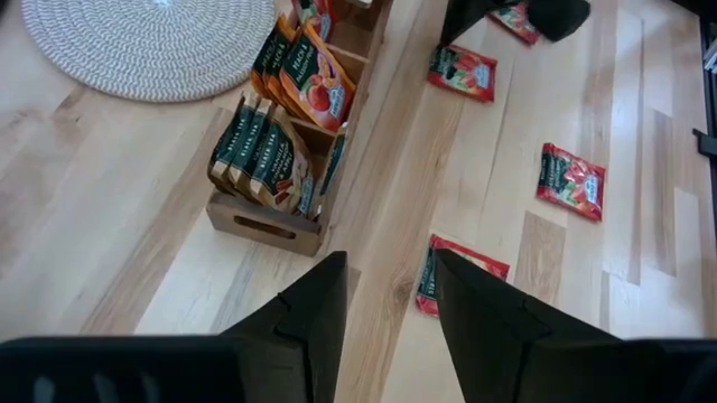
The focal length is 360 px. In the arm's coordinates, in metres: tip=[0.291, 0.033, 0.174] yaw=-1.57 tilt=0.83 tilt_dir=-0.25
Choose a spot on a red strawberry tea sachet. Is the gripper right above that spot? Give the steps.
Red strawberry tea sachet: at (571, 180)
Where the gripper would land: (312, 331)
Offset right in the image ≈ 0.254 m
Offset up in the image ≈ 0.151 m
Image right, in the arm's axes = (cos(yaw), sin(yaw)) = (cos(-1.57), sin(-1.57)) = (0.001, -1.000)
Image up, in the arm's axes = (-sin(yaw), cos(yaw)) = (1.000, 0.001)
Move = offset right · image right + offset up · image up = 0.254 · (0.001, -1.000) + 0.151 · (1.000, 0.001) = (0.151, -0.254) m
Goal = tip + move = (0.291, 0.033) + (0.151, -0.254) = (0.442, -0.221) m
Length of the move = √(0.151² + (-0.254)²) = 0.295 m
Lined up (within 0.02 m)? 0.295 ≥ 0.02, so no
